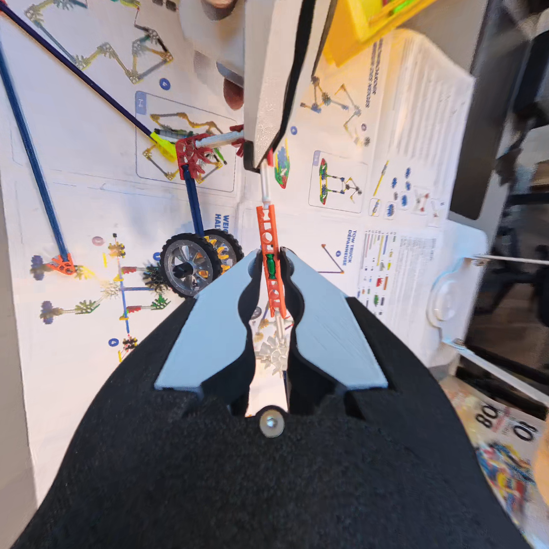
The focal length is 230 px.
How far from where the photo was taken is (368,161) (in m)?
0.24

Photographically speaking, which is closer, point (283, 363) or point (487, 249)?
point (283, 363)

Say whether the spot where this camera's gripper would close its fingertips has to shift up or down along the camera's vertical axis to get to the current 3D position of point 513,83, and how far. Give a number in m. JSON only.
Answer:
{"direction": "up", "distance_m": 0.257}

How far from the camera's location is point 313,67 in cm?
13.8

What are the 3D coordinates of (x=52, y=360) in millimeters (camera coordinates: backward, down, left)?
(-164, 62, 158)

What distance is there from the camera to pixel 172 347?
0.07 meters

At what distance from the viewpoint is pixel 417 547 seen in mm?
37

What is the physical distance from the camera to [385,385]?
64 mm

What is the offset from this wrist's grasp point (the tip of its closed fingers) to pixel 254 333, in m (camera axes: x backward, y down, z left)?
(-0.077, 0.073, 0.020)

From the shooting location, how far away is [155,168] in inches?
6.59

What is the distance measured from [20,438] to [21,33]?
0.842ft

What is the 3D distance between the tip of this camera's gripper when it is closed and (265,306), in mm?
90

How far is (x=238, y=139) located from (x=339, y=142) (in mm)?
140

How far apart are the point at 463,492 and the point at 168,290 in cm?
19.1

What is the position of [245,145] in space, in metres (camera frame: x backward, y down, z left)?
(-0.123, -0.069, 0.015)

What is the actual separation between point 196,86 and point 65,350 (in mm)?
213

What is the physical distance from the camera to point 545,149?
179.9cm

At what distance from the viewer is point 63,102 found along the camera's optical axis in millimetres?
140

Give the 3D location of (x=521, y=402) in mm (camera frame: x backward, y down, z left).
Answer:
(-1321, 735, -1419)

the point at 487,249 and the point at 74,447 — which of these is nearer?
the point at 74,447

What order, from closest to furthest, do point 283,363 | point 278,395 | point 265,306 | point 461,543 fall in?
point 461,543 < point 283,363 < point 265,306 < point 278,395

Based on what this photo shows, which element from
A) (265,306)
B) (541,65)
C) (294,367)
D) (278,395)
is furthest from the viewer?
(541,65)

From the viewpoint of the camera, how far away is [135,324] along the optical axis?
0.598ft

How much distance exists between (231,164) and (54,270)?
0.480ft

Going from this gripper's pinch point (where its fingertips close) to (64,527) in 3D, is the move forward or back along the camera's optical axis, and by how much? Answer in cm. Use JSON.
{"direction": "back", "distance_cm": 11.4}

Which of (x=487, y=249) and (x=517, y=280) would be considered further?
(x=517, y=280)

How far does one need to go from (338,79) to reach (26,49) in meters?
0.22
